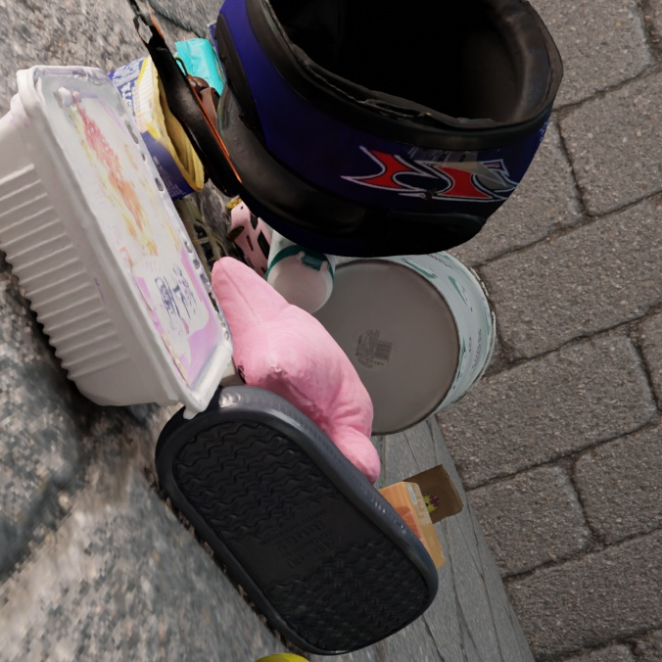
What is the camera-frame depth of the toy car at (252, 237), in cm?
93.8
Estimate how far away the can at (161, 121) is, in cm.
67.3
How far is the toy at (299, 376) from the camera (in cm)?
63.6
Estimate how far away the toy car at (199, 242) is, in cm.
70.3
